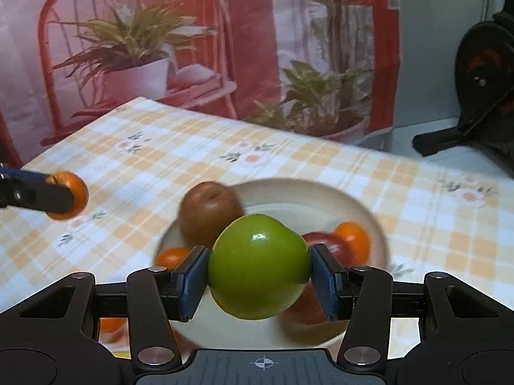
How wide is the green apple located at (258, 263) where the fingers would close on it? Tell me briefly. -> About 3.9 centimetres.
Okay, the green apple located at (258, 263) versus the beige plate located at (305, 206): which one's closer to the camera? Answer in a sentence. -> The nearer one is the green apple.
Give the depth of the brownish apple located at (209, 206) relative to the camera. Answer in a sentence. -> The camera is 28.3 centimetres from the brownish apple located at (209, 206).
